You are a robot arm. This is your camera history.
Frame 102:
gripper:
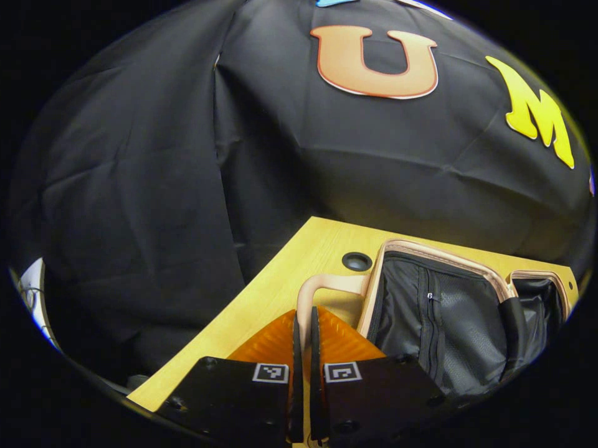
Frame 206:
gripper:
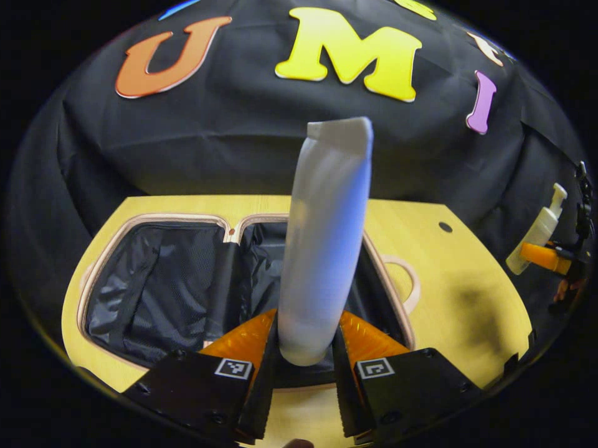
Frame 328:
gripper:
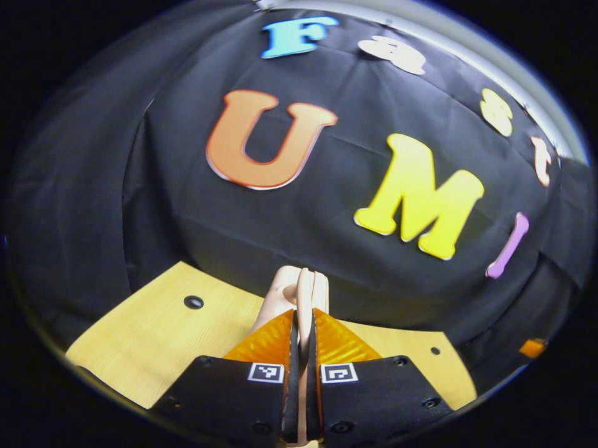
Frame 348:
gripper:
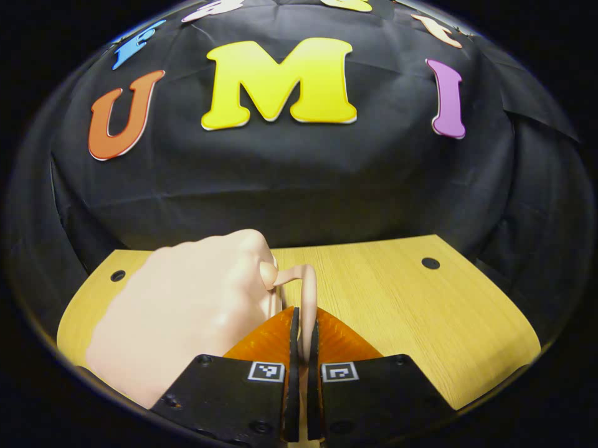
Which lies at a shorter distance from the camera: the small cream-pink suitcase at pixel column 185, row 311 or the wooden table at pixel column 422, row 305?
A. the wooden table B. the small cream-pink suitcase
B
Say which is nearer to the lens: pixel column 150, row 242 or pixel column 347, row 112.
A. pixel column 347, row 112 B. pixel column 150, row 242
A
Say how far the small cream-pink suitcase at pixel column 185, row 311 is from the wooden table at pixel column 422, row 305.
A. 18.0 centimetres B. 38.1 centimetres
B
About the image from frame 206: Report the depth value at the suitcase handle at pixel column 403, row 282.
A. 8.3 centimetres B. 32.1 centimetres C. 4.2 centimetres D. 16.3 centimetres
B
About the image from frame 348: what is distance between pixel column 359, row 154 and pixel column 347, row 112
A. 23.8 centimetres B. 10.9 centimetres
B
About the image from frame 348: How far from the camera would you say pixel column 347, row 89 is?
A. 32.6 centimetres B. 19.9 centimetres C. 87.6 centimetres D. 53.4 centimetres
A
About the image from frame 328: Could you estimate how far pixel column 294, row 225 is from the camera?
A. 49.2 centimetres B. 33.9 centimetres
A
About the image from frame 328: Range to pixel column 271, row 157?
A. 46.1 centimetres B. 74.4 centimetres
A
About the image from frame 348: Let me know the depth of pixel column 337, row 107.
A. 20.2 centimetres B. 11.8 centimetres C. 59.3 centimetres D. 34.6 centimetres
D
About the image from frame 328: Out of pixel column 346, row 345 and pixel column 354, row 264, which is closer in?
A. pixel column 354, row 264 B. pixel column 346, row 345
B
